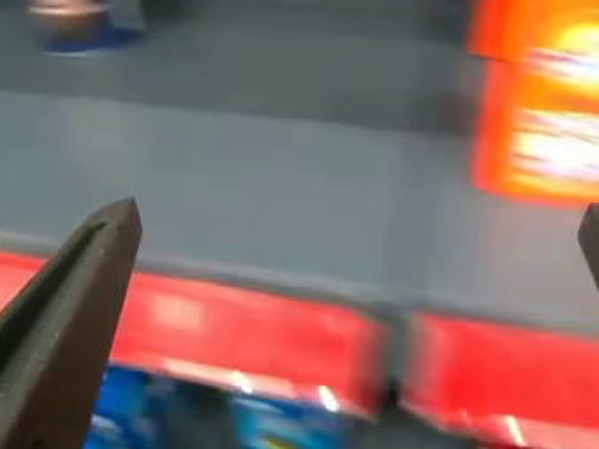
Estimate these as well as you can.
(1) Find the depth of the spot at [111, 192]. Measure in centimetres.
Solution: 28.8 cm
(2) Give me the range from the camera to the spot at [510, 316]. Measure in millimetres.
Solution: 223 mm
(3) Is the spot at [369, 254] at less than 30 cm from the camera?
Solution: Yes
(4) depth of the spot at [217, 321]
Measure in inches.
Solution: 9.6 in
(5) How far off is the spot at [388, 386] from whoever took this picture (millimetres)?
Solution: 227 mm
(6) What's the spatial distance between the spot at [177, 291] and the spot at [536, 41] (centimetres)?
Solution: 17.9 cm
